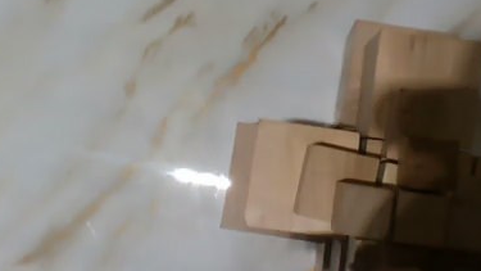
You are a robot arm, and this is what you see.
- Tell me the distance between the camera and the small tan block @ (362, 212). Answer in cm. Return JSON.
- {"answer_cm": 21.8}
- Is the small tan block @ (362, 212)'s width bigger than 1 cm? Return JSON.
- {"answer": true}
